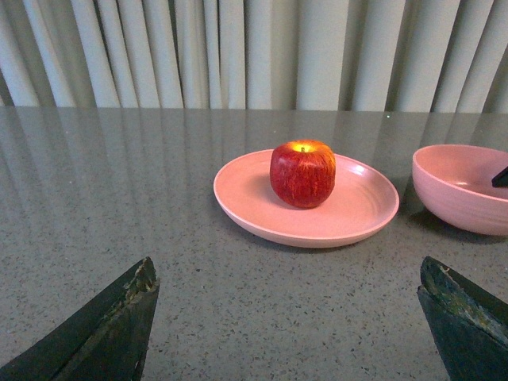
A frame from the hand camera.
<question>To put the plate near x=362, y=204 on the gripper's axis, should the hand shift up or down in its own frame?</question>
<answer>Move the gripper down.</answer>
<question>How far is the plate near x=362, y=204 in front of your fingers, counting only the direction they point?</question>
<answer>It's 21.8 cm.</answer>
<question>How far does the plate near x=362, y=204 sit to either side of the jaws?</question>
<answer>Should be 11.0 cm right.</answer>
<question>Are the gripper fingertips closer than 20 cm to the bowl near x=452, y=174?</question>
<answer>no</answer>
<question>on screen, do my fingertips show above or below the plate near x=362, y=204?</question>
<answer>The fingertips appear below the plate near x=362, y=204 in the camera image.</answer>
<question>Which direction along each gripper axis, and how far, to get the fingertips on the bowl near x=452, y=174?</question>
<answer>Go 23.1 cm right, 9.8 cm down and 26.3 cm forward.</answer>
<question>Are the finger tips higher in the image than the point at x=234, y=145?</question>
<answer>No.</answer>
